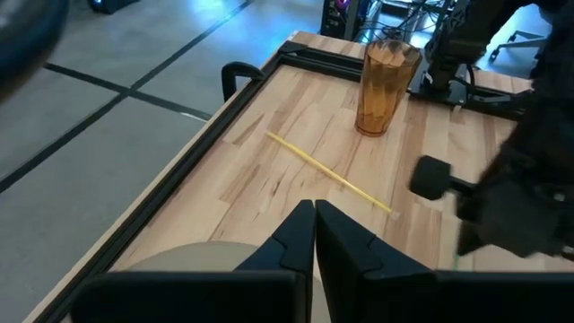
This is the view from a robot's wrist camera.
1. To get rid of the cup with a single half-width crop, which side should I cut away, left or right?
1) right 2) left
1)
2. Which side of the photo is the cup not on, right or left?
1) right 2) left
2)
